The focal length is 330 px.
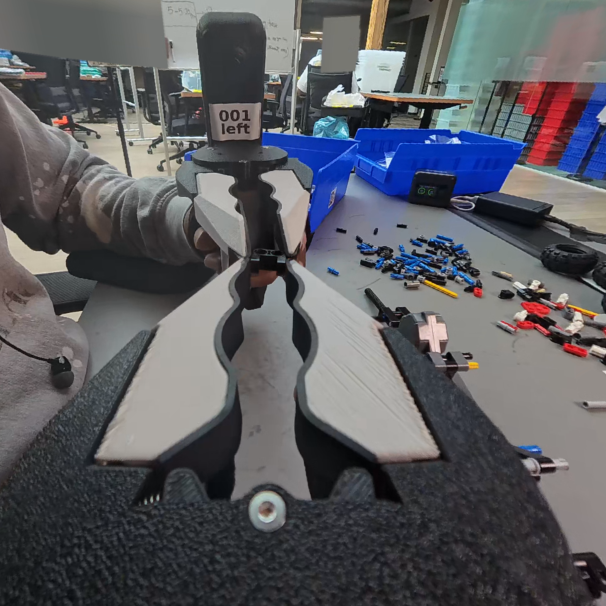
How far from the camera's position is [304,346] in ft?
0.347

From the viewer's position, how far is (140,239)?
1.102ft

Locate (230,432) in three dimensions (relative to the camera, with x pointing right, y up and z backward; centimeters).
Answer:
(-1.6, -2.8, -7.1)

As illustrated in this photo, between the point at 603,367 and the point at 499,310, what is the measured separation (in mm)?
94

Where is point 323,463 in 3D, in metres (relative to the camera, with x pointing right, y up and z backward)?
(0.004, -0.035, -0.075)

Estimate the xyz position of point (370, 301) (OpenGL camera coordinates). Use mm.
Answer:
(70, 2, -376)

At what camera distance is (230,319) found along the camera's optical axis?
9.8 cm

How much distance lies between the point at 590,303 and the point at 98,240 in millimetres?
563

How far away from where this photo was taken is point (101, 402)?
0.070 metres

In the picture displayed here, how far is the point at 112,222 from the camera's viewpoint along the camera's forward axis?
333mm

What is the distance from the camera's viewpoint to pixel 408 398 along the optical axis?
0.078 metres

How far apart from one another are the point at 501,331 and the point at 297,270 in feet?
0.980

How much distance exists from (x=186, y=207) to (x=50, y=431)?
0.265 meters

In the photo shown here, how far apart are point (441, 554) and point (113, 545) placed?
1.84 inches

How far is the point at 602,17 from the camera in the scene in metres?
3.674

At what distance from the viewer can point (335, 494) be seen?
2.35 inches

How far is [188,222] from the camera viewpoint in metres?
0.290
